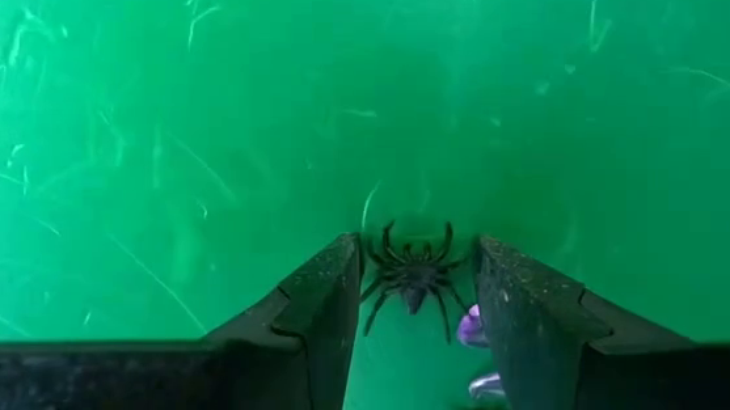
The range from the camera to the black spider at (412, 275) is 10.4cm.
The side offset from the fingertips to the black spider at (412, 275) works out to 0.2cm to the left.
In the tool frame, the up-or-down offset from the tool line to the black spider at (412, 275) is 0.3cm down.
